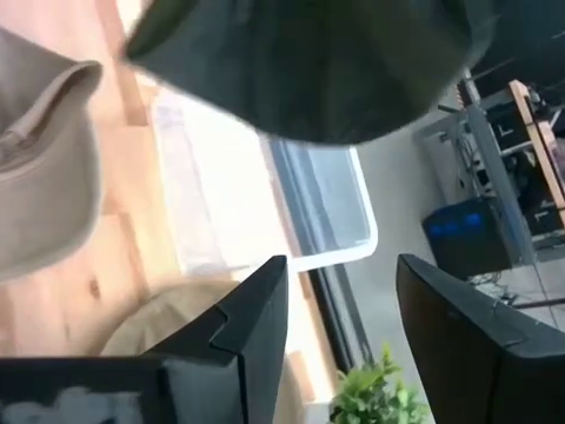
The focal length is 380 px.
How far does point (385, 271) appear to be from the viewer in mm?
2180

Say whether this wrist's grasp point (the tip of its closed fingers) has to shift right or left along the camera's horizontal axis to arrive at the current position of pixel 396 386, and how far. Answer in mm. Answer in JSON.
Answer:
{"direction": "right", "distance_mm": 102}

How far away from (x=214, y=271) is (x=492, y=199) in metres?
2.593

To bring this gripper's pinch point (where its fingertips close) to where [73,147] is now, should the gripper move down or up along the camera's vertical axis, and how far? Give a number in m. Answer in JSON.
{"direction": "up", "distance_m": 0.074}

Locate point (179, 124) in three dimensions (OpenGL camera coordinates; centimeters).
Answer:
(-12.3, 10.6, -47.5)

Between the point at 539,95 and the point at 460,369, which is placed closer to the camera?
the point at 460,369

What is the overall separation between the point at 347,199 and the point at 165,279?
0.225 metres

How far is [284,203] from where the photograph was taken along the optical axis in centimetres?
55.4

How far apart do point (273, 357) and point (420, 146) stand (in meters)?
3.177

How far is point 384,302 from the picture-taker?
209.5 cm

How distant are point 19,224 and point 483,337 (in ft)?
1.194

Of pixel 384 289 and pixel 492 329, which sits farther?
pixel 384 289

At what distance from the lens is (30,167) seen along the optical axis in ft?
1.117

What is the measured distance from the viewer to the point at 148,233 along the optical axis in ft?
1.346

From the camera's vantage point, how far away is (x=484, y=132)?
261.3cm

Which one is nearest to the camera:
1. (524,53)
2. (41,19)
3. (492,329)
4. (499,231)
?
(492,329)

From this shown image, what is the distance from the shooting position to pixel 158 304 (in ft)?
1.296

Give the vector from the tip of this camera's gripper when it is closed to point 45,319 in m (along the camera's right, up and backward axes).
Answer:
(-0.213, -0.070, -0.221)

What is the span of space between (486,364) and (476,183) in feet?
10.440

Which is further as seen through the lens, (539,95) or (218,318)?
(539,95)

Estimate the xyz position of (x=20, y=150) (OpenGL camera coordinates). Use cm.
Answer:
(-21.9, 5.2, -33.8)

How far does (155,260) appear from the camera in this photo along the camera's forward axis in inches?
16.00

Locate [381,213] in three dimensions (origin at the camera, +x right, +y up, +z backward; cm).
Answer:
(61.8, -1.0, -233.8)

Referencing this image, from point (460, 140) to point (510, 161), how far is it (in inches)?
15.66

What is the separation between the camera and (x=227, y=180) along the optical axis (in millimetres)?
498

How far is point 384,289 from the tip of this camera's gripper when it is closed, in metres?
2.138

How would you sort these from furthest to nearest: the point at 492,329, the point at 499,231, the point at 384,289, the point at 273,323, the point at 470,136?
the point at 470,136 → the point at 499,231 → the point at 384,289 → the point at 273,323 → the point at 492,329
